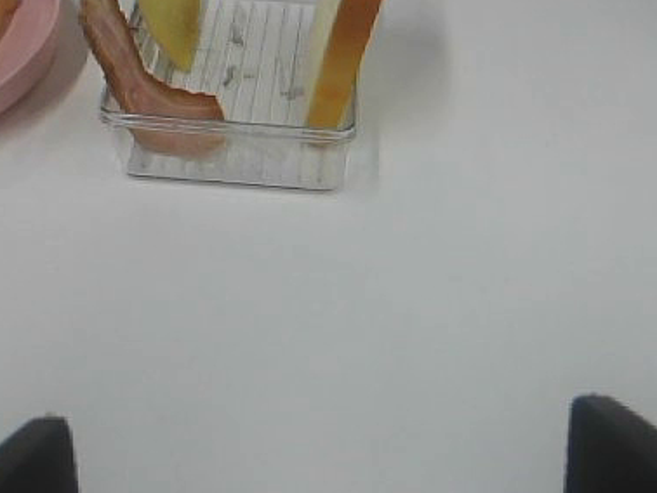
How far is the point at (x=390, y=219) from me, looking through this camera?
0.467 meters

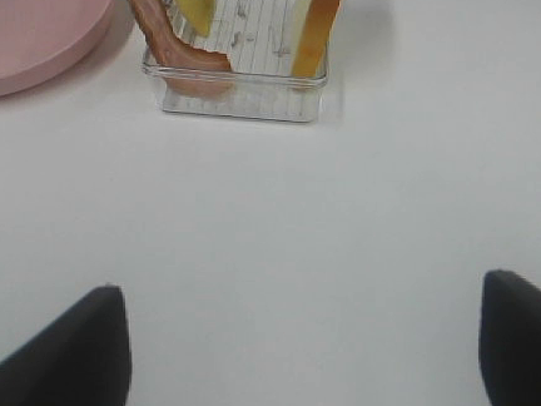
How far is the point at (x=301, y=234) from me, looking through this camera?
0.415 meters

